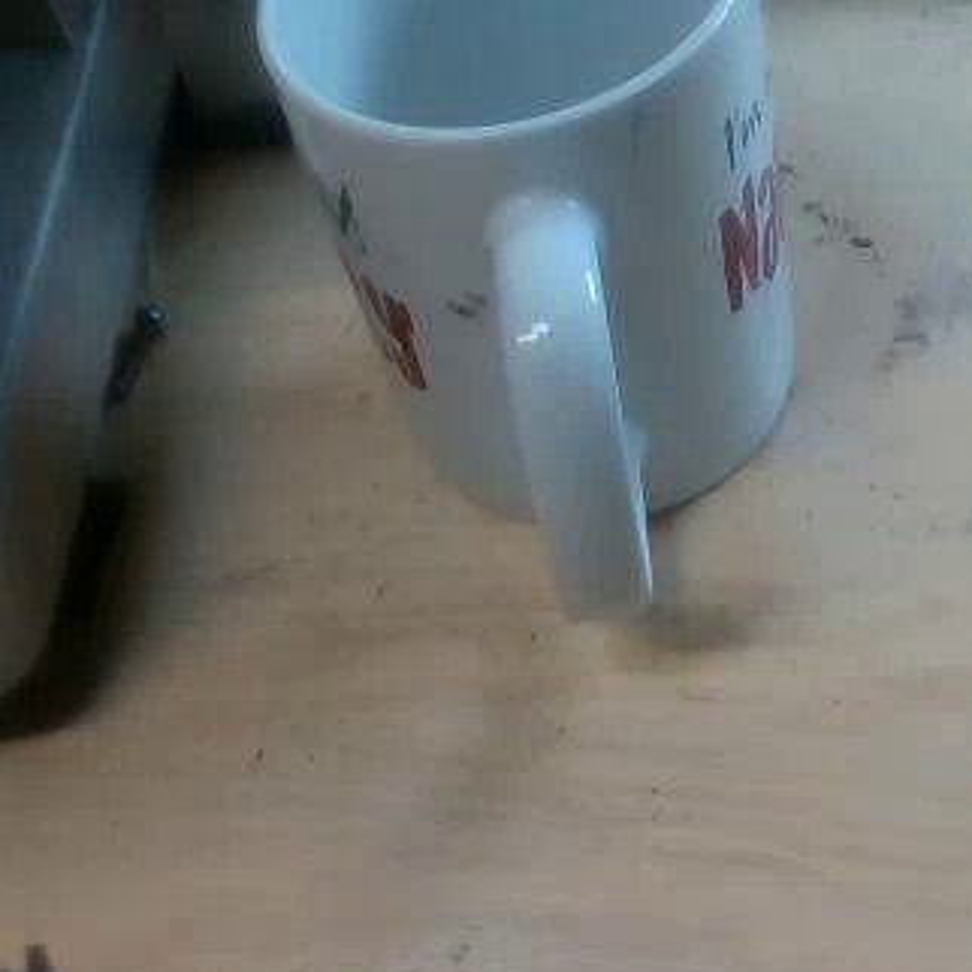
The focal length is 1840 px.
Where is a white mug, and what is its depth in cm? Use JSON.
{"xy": [538, 209], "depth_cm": 28.7}
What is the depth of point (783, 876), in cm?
31.3
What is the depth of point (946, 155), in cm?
40.4
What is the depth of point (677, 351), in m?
0.33
